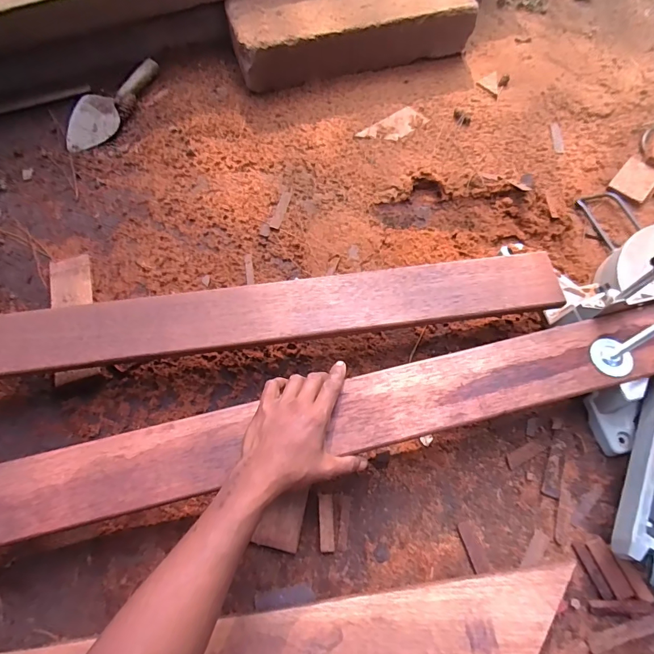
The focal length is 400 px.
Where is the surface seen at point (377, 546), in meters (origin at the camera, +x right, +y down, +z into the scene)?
(0.065, 0.280, 0.509)

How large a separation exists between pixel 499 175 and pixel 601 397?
42.7 centimetres

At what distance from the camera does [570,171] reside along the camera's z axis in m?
0.756

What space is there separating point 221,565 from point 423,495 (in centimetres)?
28.4

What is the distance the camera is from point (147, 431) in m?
0.468

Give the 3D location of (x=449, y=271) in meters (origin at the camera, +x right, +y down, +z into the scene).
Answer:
(0.175, -0.080, 0.570)

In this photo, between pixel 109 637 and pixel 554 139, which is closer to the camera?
pixel 109 637

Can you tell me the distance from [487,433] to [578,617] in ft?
0.748

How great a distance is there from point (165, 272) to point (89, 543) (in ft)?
1.318

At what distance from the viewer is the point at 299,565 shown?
0.508 metres

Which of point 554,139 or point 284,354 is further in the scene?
point 554,139

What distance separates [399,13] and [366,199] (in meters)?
0.401

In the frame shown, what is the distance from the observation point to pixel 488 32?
36.82 inches

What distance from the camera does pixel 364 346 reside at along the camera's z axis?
611mm

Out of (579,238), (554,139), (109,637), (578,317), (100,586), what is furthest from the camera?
(554,139)

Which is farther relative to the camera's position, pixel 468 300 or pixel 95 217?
pixel 95 217

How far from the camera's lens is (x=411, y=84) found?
851 mm

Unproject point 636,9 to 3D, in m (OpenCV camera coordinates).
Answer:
(0.768, -0.786, 0.989)

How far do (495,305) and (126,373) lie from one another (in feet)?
1.782

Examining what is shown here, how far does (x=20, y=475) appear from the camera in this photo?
0.449 metres

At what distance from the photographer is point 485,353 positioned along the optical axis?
50.7 cm

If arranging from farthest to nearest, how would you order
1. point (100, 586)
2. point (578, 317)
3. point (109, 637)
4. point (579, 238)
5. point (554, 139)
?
point (554, 139) > point (579, 238) > point (578, 317) > point (100, 586) > point (109, 637)

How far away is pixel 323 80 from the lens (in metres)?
0.842
